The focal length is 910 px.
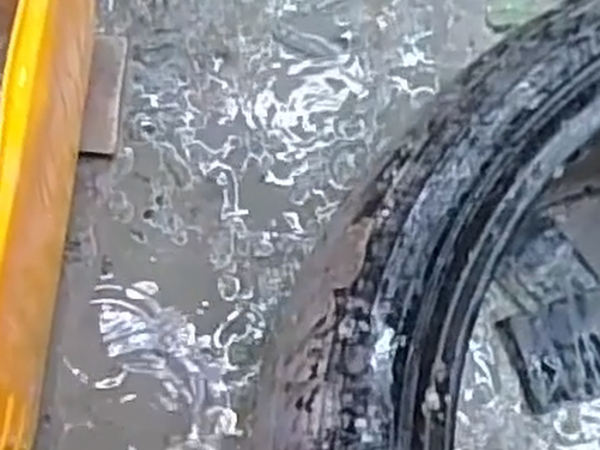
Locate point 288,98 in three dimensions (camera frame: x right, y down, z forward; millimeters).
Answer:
(-10, -97, 708)

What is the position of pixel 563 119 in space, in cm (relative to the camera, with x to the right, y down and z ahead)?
(12.7, -5.1, 46.6)

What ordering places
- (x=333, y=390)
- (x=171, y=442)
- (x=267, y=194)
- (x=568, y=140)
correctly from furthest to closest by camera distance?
(x=267, y=194) → (x=171, y=442) → (x=568, y=140) → (x=333, y=390)

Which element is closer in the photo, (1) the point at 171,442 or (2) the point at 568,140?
(2) the point at 568,140

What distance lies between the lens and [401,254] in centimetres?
43.1

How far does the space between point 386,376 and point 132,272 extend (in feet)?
0.940

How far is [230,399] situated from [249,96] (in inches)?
9.21

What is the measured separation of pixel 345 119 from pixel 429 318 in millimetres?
312

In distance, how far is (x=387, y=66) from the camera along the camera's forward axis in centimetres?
72.4

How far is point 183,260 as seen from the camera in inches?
25.62

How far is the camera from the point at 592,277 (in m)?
0.692

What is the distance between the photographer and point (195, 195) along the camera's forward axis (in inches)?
26.26

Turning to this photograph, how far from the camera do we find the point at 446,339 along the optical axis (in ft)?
1.387

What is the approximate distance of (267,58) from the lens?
71.7cm

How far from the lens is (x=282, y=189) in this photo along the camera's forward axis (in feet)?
2.239

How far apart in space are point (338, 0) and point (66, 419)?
0.386 meters

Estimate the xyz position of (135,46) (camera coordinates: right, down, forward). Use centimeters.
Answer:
(-12.6, -13.8, 69.6)

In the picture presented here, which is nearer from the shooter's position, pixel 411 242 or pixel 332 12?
pixel 411 242

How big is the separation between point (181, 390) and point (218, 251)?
0.342ft

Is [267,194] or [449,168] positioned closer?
[449,168]

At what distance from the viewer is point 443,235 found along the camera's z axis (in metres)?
0.432

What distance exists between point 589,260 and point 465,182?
0.955 feet

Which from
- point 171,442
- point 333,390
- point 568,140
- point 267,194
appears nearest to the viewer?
point 333,390
